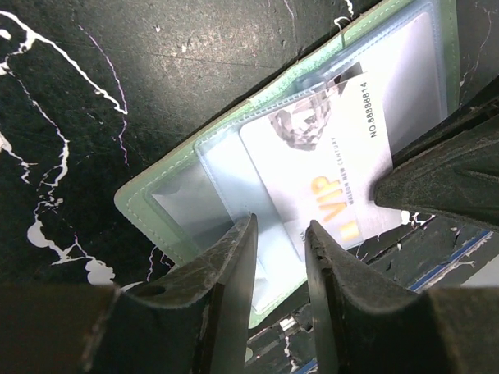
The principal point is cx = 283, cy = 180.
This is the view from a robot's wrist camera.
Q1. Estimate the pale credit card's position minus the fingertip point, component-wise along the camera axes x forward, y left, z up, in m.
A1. [-0.011, -0.015, 0.032]

